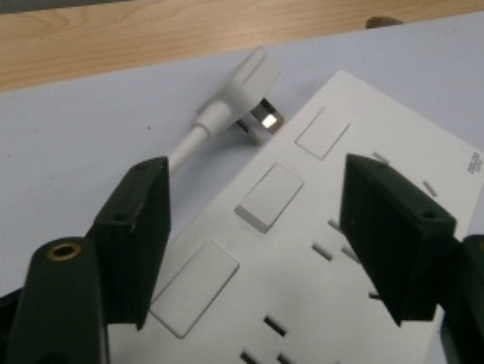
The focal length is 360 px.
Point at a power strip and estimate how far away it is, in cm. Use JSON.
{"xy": [265, 301], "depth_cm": 11.4}
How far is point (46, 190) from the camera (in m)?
0.152
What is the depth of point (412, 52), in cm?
25.5
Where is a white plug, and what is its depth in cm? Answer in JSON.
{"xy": [250, 81], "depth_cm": 15.9}
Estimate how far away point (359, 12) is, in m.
0.319
